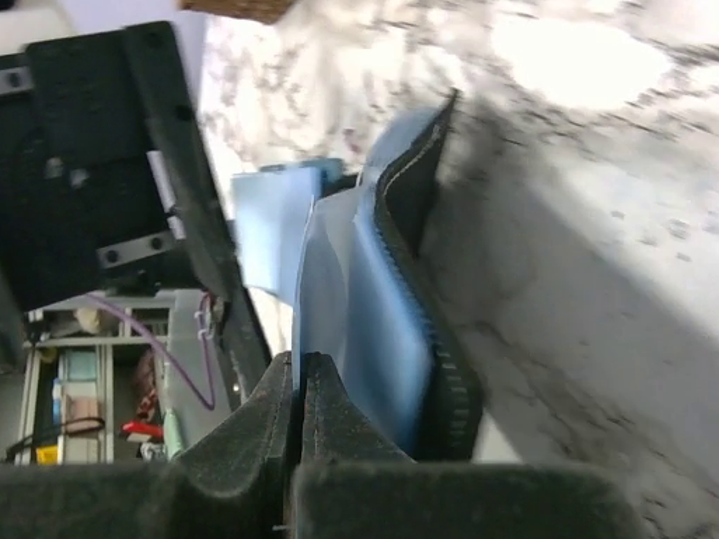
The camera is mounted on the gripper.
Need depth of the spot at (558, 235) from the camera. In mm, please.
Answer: Maybe 181 millimeters.
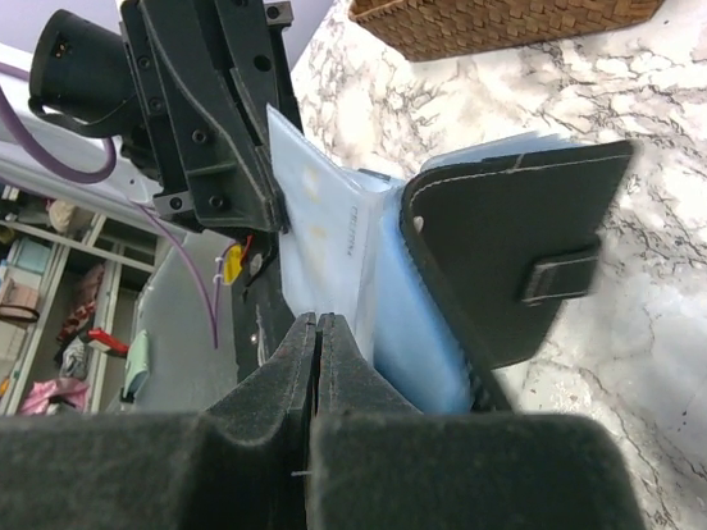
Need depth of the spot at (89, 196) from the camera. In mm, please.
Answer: Maybe 898 millimeters.
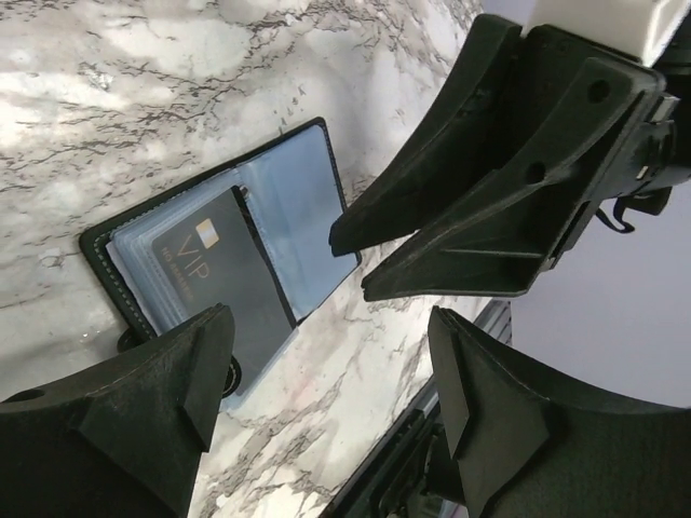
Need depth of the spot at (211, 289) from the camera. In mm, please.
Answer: Maybe 183 millimeters.
